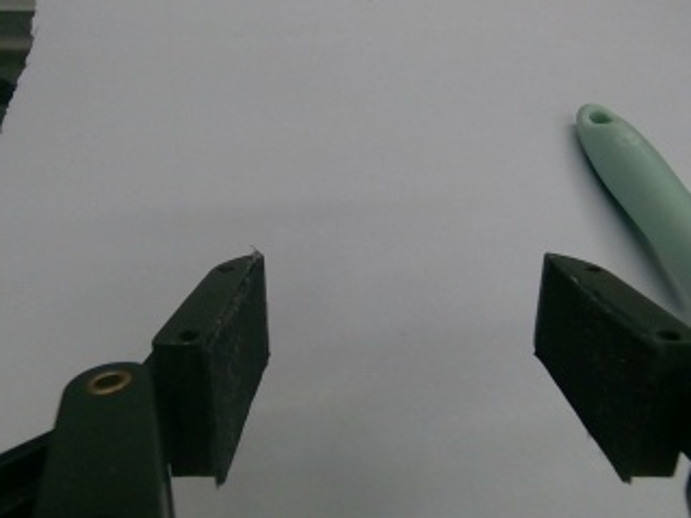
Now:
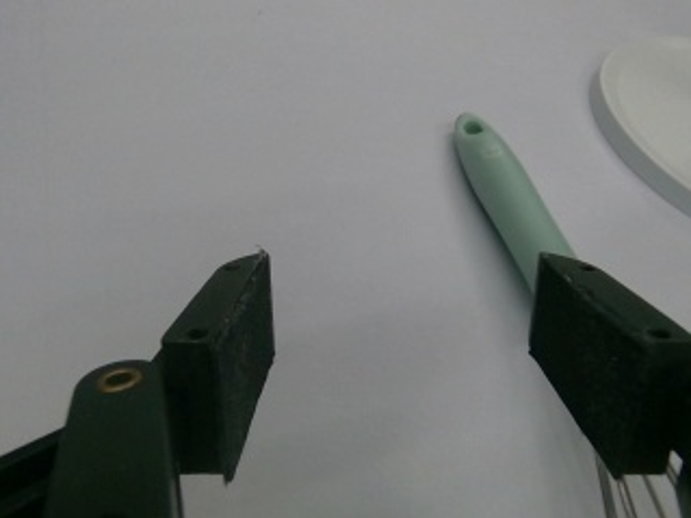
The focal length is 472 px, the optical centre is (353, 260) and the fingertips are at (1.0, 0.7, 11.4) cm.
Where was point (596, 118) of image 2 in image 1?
out of view
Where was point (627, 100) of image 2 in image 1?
out of view
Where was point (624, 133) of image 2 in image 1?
out of view
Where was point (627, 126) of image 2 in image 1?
out of view
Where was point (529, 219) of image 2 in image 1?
[674, 211]
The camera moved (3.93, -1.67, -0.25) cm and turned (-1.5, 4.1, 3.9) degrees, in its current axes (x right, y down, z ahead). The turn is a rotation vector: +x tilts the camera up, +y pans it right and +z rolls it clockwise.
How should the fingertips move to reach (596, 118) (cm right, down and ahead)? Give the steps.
In image 1: out of view, so can't triangulate
Depth ≈ 28.9 cm
Right of the camera ≈ 15.0 cm
Down from the camera ≈ -8.8 cm
Offset = (right, down, depth) − fingertips = (15.0, -8.8, 28.9) − (1.0, 0.7, 11.4) = (14.0, -9.5, 17.5) cm
Between the fingers? no
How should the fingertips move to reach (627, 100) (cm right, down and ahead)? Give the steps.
In image 1: out of view, so can't triangulate
Depth ≈ 29.1 cm
Right of the camera ≈ 17.1 cm
Down from the camera ≈ -10.0 cm
Offset = (right, down, depth) − fingertips = (17.1, -10.0, 29.1) − (1.0, 0.7, 11.4) = (16.1, -10.7, 17.7) cm
Between the fingers? no
